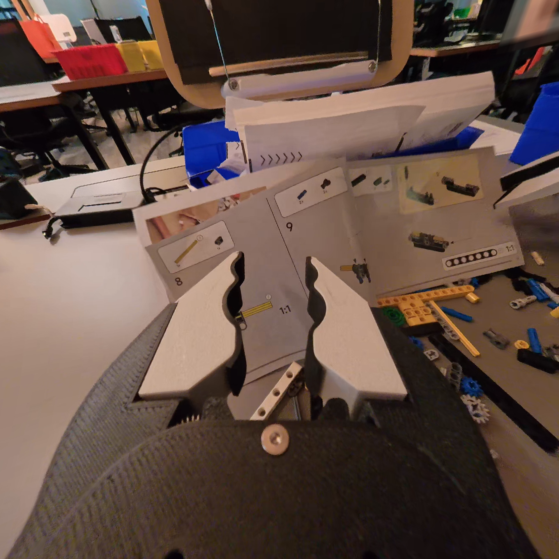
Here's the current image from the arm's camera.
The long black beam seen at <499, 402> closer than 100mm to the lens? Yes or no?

No

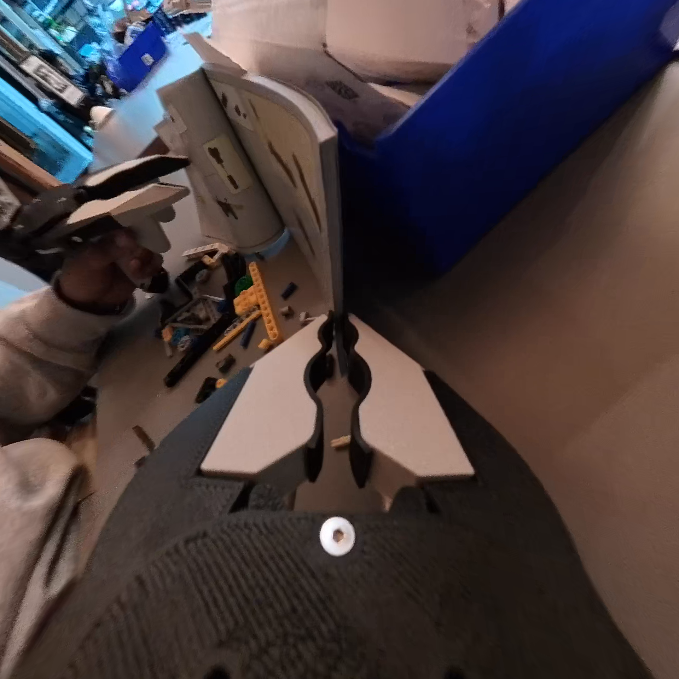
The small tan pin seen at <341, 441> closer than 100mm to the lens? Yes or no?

No

